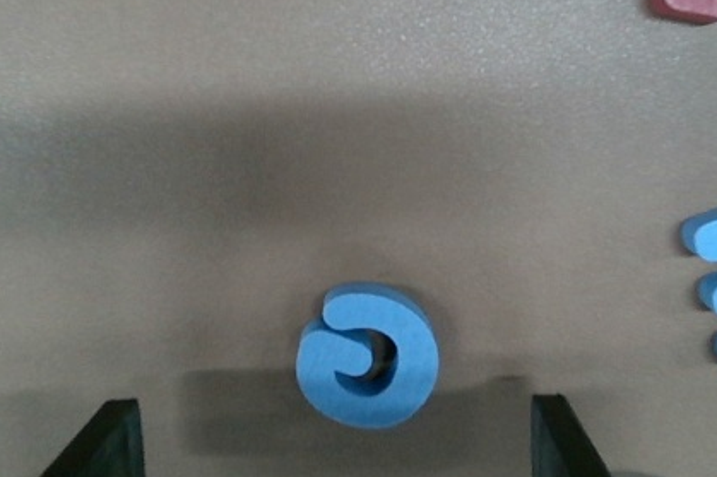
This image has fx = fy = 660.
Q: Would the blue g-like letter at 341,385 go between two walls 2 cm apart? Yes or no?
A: no
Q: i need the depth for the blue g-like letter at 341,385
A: 0.15 m or so.
